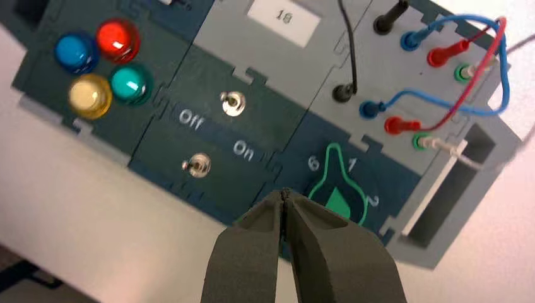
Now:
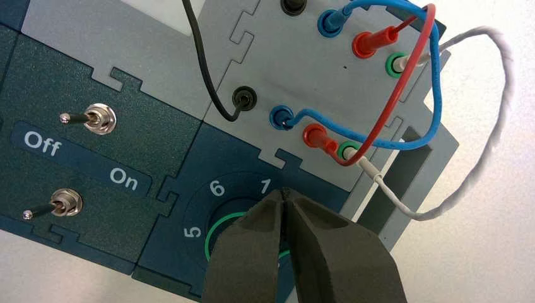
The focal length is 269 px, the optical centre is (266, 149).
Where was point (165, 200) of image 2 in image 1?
[272, 170]
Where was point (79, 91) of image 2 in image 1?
[223, 83]
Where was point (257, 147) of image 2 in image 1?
[348, 133]
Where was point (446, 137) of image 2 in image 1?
[509, 135]
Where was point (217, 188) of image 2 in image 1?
[313, 163]
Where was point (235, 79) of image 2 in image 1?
[335, 80]
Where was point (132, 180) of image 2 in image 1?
[249, 152]
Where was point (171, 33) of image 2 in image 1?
[291, 46]
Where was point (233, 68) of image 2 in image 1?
[335, 71]
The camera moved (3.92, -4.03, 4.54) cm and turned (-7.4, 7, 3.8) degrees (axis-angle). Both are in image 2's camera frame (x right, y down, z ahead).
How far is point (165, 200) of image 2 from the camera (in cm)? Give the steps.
In image 1: (272, 170)
Lens distortion: small
Without the rotation = (272, 170) rotated by (7.4, -7, -3.8) degrees = (239, 136)
Disparity in x = 239 - 165 = 74 px
Pixels from centre = 239 - 266 = -27 px
Depth = (focal length · move right - pixels from centre · move ahead) / disparity = (269 · 3.92 - (-27) · 4.54) / 74 = (1054.48 - (-122.58)) / 74 = 1177.06 / 74 = 15.9 cm
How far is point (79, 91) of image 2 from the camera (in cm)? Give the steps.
In image 1: (223, 83)
Lens distortion: small
Without the rotation = (223, 83) rotated by (7.4, -7, -3.8) degrees = (180, 47)
Disparity in x = 180 - 79 = 101 px
Pixels from centre = 180 - 266 = -86 px
Depth = (focal length · move right - pixels from centre · move ahead) / disparity = (269 · 3.92 - (-86) · 4.54) / 101 = (1054.48 - (-390.44)) / 101 = 1444.92 / 101 = 14.3 cm
